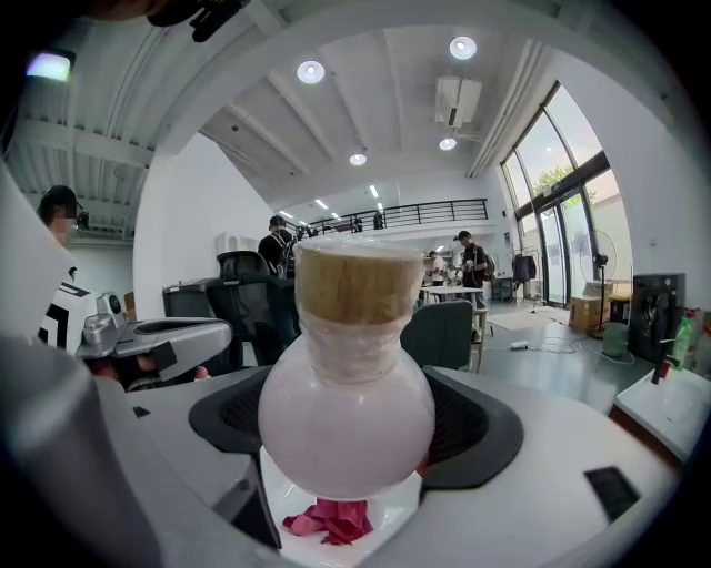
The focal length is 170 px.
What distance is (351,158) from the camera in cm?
420.8

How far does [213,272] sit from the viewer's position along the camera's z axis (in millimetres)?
2033

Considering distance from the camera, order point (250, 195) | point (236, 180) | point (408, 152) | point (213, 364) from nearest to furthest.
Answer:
1. point (213, 364)
2. point (236, 180)
3. point (250, 195)
4. point (408, 152)

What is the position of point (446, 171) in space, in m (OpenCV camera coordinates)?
(3.033, -3.827, 4.628)

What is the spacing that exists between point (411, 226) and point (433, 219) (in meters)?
0.849

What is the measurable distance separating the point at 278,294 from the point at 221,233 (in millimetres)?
2236

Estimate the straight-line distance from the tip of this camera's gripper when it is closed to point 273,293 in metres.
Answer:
0.832

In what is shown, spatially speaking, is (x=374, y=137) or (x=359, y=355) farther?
(x=374, y=137)

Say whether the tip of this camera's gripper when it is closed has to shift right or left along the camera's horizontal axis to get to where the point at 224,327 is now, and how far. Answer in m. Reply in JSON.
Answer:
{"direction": "left", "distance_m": 0.118}

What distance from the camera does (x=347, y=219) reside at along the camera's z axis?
593.0 centimetres

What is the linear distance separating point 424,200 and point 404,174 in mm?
1100

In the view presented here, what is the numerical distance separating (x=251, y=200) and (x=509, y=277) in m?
6.399

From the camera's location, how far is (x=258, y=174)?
4.895 meters

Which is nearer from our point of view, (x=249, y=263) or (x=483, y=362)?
(x=249, y=263)

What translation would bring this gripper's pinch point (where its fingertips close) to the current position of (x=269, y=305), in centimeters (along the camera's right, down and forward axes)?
(-46.5, 6.3, 74.0)

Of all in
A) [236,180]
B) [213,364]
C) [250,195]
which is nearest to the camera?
[213,364]

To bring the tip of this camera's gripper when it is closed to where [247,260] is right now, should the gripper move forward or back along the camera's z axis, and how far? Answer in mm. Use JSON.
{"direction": "forward", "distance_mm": 677}

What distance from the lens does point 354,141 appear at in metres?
4.289

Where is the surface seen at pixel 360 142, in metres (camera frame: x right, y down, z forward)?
(0.130, -4.378, 4.246)

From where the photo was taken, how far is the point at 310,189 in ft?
18.125

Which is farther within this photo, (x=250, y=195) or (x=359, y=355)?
(x=250, y=195)

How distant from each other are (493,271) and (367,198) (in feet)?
16.172

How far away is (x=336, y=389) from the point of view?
0.223ft

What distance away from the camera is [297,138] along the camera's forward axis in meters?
3.894

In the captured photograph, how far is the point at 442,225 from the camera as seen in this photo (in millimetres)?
5018

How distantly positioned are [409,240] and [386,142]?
3257 millimetres

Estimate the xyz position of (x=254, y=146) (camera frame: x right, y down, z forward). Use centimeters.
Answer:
(-304.8, -414.4, 372.7)
